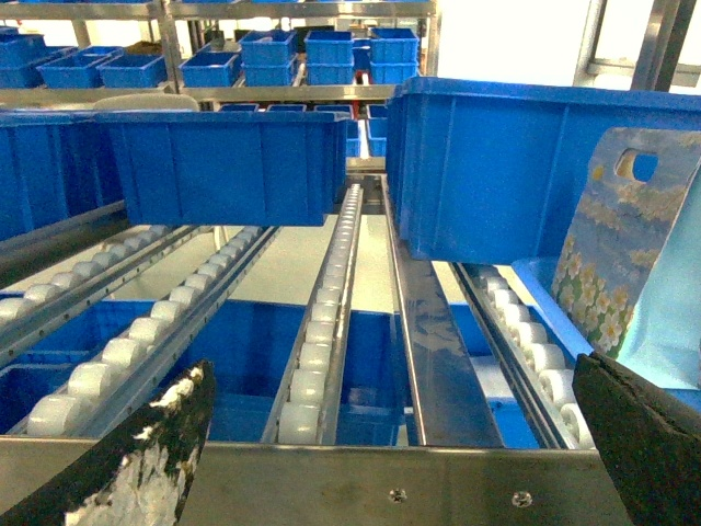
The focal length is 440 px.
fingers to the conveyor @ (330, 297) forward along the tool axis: 27.6 cm
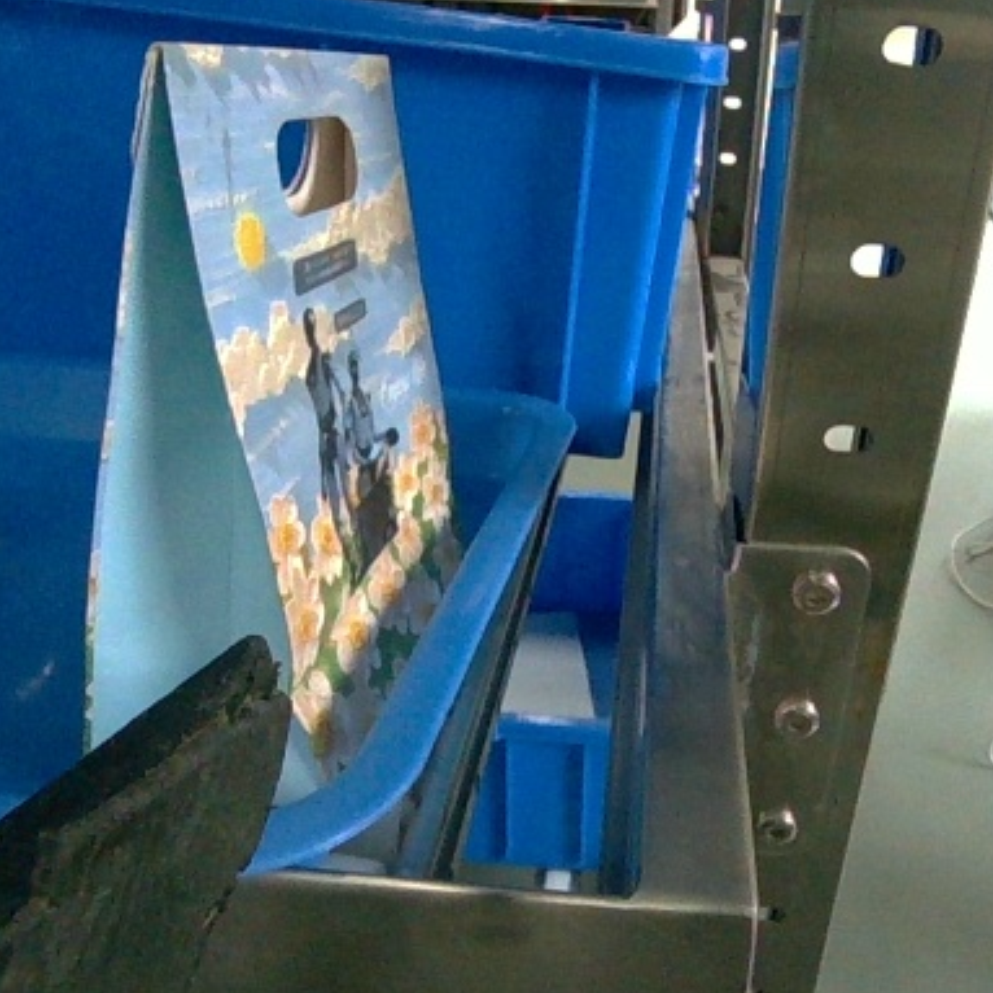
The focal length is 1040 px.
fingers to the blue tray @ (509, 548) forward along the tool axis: 15.5 cm
